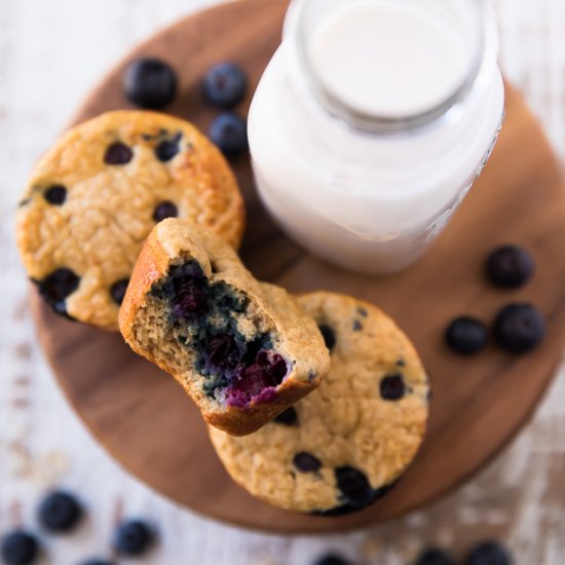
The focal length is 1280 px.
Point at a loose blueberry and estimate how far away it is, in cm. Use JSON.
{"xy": [519, 328], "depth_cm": 38.5}
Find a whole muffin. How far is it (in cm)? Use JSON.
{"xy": [117, 205], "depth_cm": 37.3}
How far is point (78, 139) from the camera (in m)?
0.377
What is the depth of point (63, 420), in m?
0.455
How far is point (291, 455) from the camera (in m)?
0.370
